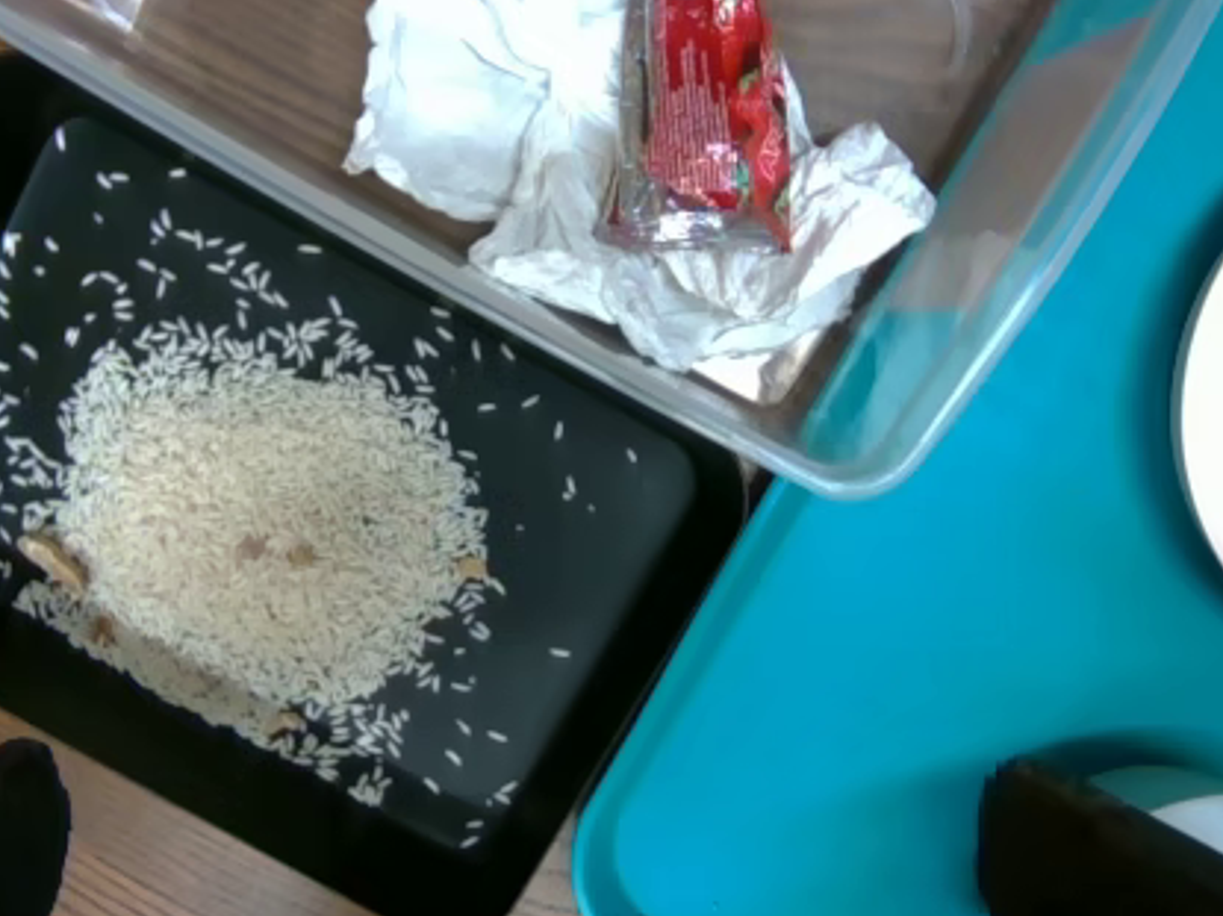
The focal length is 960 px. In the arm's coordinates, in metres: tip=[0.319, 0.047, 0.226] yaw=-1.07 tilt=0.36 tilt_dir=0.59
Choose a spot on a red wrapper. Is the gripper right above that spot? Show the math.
Red wrapper: at (705, 163)
Where the gripper would land: (548, 493)
Offset right in the picture ≈ 0.041 m
Offset up in the picture ≈ 0.097 m
Picture right, in the arm's axes = (cos(yaw), sin(yaw)) = (cos(-1.07), sin(-1.07)) = (0.480, -0.877)
Picture up, in the arm's axes = (-sin(yaw), cos(yaw)) = (0.877, 0.480)
Move = offset right × picture right + offset up × picture up = 0.041 × (0.480, -0.877) + 0.097 × (0.877, 0.480) = (0.105, 0.011) m
Target = tip + move = (0.319, 0.047) + (0.105, 0.011) = (0.424, 0.058) m
Distance to move = √(0.105² + 0.011²) = 0.106 m
Lined up (within 0.02 m)? 0.106 ≥ 0.02, so no
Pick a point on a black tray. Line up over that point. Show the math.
Black tray: at (443, 890)
Where the gripper would land: (548, 493)
Offset right in the picture ≈ -0.034 m
Offset up in the picture ≈ -0.137 m
Picture right, in the arm's axes = (cos(yaw), sin(yaw)) = (cos(-1.07), sin(-1.07)) = (0.480, -0.877)
Picture up, in the arm's axes = (-sin(yaw), cos(yaw)) = (0.877, 0.480)
Move = offset right × picture right + offset up × picture up = -0.034 × (0.480, -0.877) + (-0.137) × (0.877, 0.480) = (-0.136, -0.036) m
Target = tip + move = (0.319, 0.047) + (-0.136, -0.036) = (0.183, 0.011) m
Distance to move = √((-0.136)² + (-0.036)²) = 0.141 m
Lined up already (within 0.02 m)? 0.141 ≥ 0.02, so no
